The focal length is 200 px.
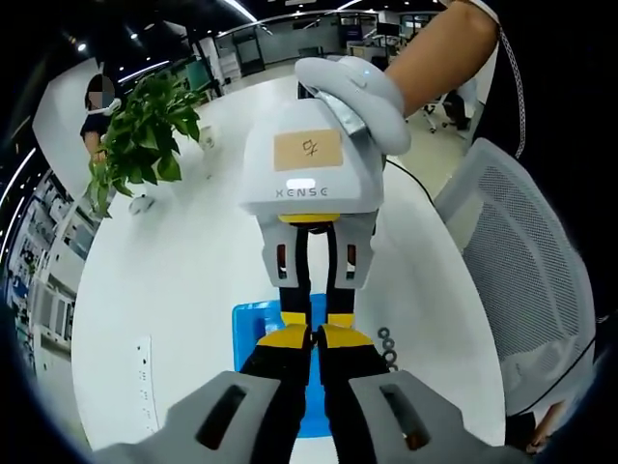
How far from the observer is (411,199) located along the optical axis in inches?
13.70

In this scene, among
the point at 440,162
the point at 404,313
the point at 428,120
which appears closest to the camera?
the point at 404,313

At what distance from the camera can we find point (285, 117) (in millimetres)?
73

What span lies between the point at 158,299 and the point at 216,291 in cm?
15.1

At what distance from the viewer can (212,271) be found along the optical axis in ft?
1.064

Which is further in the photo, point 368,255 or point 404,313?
point 404,313

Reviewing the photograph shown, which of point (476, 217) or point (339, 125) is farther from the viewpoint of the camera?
point (476, 217)

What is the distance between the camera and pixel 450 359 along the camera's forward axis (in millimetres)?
186

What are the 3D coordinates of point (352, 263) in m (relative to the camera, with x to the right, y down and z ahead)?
(0.030, 0.023, 0.147)

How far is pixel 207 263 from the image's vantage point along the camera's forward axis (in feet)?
1.102

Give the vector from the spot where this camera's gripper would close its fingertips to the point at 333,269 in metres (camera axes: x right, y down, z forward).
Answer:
(0.012, -0.031, 0.037)

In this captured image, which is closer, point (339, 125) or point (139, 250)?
point (339, 125)

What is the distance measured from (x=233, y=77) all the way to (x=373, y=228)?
22.207ft

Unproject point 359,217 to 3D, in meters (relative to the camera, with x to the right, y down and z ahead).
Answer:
(0.032, -0.011, 0.137)

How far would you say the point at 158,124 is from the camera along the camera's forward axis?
0.313 meters

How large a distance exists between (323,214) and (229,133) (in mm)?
745

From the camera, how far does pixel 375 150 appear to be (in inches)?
3.64

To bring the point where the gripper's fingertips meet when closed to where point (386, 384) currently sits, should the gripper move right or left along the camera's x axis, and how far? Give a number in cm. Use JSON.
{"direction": "right", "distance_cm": 2.0}

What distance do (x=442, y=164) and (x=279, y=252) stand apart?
1808 mm

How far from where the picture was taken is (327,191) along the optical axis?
7.1cm

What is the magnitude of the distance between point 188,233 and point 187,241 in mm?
21

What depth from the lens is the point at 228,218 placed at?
39.1 centimetres

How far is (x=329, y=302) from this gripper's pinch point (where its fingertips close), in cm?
4.0

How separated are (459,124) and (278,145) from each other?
2573mm

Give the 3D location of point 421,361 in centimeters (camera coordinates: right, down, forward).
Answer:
(14.0, 16.6, 19.7)

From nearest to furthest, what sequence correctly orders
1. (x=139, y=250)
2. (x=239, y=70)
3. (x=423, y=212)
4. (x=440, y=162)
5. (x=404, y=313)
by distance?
(x=404, y=313), (x=423, y=212), (x=139, y=250), (x=440, y=162), (x=239, y=70)

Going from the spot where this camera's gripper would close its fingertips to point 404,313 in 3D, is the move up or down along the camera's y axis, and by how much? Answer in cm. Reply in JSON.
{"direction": "down", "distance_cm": 5.1}
